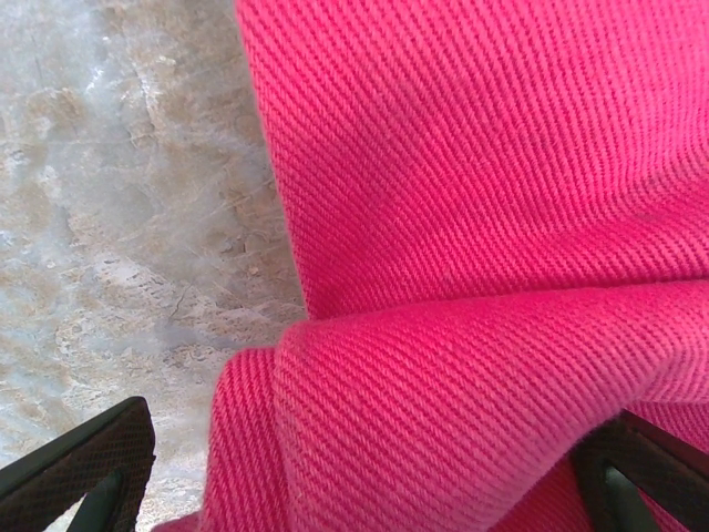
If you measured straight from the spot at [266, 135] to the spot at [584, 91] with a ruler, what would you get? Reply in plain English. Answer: I get 0.054 meters.
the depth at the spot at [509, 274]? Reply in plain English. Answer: 0.082 meters from the camera.
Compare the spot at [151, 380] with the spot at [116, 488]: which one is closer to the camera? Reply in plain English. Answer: The spot at [116, 488] is closest.
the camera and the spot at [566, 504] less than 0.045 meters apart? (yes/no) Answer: no
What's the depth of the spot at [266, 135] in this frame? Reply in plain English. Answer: That's 0.072 meters.
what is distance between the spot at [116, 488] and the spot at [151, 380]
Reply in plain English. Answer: 0.027 meters or so.
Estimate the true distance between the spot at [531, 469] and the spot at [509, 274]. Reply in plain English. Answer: Looks like 0.034 meters.
